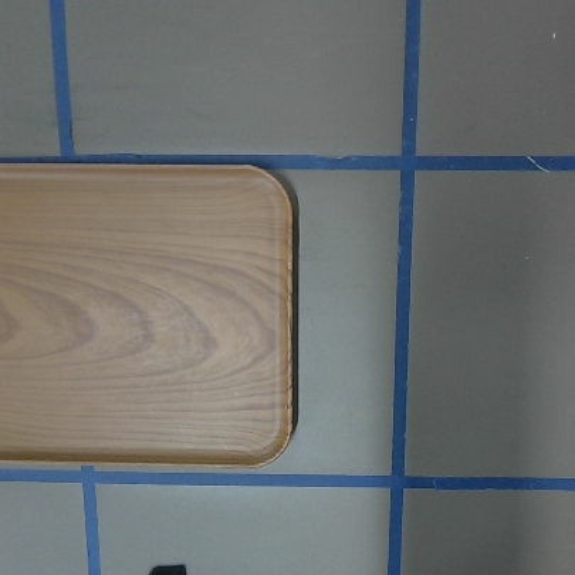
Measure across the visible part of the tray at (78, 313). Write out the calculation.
Actual span ≈ 22.2 cm
Edges: (82, 460), (84, 165)
Apparent span = √((84 − 82)² + (460 − 165)²) = 295 px
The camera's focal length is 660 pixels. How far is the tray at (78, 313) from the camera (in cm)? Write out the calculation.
Depth = focal length × actual span / apparent span = 660 × 22.2 / 295 = 49.7 cm
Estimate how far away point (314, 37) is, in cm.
44.9
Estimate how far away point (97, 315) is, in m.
0.49
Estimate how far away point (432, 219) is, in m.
0.47
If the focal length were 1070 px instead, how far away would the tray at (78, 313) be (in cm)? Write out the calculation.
Depth = focal length × actual span / apparent span = 1070 × 22.2 / 295 = 80.5 cm
